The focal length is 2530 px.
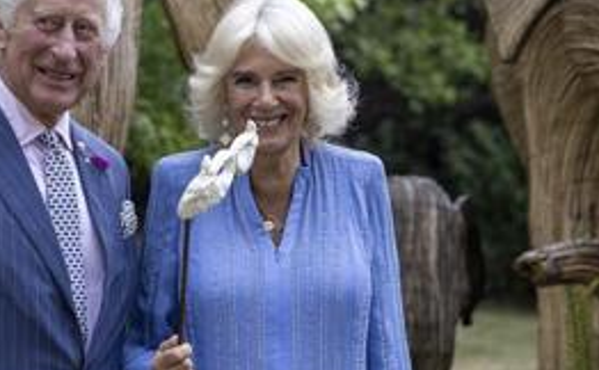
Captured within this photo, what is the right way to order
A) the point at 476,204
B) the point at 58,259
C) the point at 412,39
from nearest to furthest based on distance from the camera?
the point at 58,259, the point at 412,39, the point at 476,204

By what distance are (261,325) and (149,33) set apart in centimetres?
721

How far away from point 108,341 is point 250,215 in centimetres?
36

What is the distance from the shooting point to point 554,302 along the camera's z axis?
771 centimetres

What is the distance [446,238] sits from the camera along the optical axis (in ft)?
25.7

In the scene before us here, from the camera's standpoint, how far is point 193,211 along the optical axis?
4329mm

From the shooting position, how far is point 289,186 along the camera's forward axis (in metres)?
4.79

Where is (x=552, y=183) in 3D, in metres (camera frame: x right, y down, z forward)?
(0.76, 0.00, 7.65)

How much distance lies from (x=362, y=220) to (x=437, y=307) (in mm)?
2993

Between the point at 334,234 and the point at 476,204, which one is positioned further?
the point at 476,204

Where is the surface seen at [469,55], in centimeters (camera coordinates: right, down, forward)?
(109, -83, 1628)

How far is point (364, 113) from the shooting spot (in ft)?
67.1

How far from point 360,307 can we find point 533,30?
313 centimetres

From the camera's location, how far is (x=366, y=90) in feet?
68.2

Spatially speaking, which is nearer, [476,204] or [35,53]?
[35,53]

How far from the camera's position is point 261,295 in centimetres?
464

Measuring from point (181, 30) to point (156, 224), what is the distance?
284 centimetres

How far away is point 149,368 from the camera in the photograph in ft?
14.8

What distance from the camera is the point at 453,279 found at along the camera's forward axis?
7.88 metres

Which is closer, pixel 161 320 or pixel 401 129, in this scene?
pixel 161 320

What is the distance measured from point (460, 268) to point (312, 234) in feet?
10.9

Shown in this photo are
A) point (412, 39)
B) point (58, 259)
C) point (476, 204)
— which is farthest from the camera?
point (476, 204)

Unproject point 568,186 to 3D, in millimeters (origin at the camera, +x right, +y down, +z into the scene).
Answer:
(805, 3, 7620)
